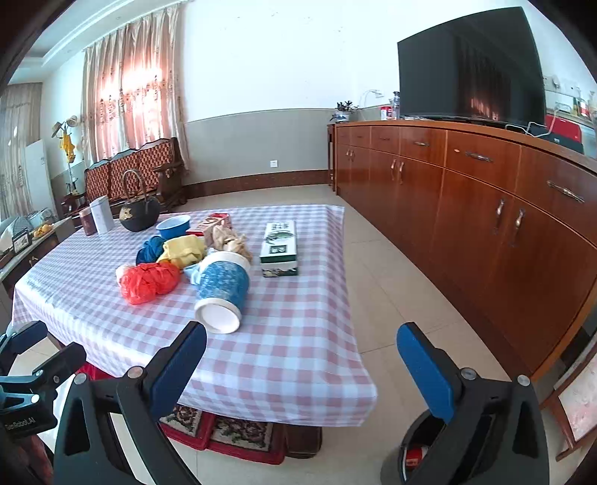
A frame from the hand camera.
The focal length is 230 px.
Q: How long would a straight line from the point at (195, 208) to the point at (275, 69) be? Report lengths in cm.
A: Looks like 189.3cm.
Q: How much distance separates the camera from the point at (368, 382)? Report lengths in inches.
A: The point at (368, 382) sits about 7.8in away.
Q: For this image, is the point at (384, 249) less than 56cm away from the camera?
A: No.
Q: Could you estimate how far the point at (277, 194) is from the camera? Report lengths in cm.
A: The camera is 249.6cm from the point at (277, 194).
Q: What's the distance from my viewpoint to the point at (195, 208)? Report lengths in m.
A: 2.250m from the camera.
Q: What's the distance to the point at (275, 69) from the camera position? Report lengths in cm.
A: Estimated at 202.0cm.
